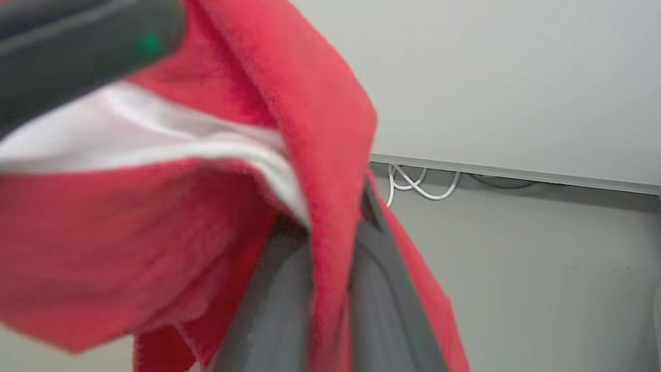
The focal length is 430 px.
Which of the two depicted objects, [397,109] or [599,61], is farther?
[397,109]

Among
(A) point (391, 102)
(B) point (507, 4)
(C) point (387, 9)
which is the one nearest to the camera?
(B) point (507, 4)

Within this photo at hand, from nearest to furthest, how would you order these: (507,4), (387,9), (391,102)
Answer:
(507,4) < (387,9) < (391,102)

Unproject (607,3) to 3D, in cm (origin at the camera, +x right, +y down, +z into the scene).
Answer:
(34.6, -22.7, 49.3)

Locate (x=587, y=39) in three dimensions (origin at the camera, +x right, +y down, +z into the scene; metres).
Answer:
(0.340, -0.193, 0.530)

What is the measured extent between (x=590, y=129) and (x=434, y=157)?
0.248 meters

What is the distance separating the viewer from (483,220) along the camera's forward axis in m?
0.746

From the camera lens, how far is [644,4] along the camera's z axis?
0.481m

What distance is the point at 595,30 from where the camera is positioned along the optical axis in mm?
520

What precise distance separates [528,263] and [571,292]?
0.232 ft

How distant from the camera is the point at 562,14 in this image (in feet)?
1.703

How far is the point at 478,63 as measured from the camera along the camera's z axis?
0.603 m

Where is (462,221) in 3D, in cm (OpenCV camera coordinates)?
(23.3, 6.3, 75.1)

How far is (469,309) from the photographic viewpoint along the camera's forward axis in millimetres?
632

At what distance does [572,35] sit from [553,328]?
1.316 ft

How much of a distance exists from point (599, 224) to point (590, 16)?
14.21 inches

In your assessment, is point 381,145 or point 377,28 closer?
point 377,28

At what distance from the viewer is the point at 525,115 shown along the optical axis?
63.7cm

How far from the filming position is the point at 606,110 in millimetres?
590

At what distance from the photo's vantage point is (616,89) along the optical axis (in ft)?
1.845

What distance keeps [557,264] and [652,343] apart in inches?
6.06

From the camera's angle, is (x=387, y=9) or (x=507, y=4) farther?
(x=387, y=9)

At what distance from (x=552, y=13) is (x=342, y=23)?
0.292 m
